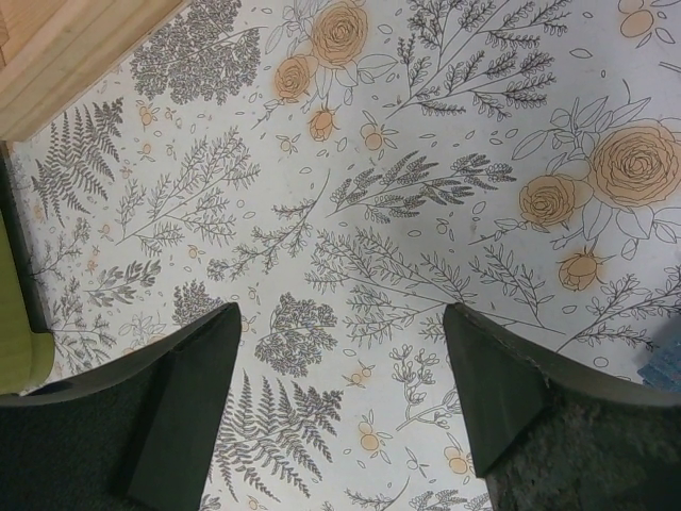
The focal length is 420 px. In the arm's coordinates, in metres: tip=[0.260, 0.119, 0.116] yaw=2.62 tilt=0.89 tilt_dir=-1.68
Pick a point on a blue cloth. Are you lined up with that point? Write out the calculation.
Blue cloth: at (661, 375)
Where the gripper would land, going straight down: (427, 278)
Offset right in the image ~ 0.111 m
Offset up in the image ~ -0.035 m
Image right, in the arm's axes = (cos(yaw), sin(yaw)) = (cos(2.62), sin(2.62)) = (-0.867, 0.498)
Image up, in the arm's axes = (-sin(yaw), cos(yaw)) = (-0.498, -0.867)
Move = offset right * image right + offset up * image up = 0.111 * (-0.867, 0.498) + (-0.035) * (-0.498, -0.867) = (-0.079, 0.086) m
Target = tip + move = (0.260, 0.119) + (-0.079, 0.086) = (0.181, 0.205) m
Length of the move = sqrt((-0.079)**2 + 0.086**2) = 0.117 m
Lined up (within 0.02 m)? 0.117 >= 0.02, so no
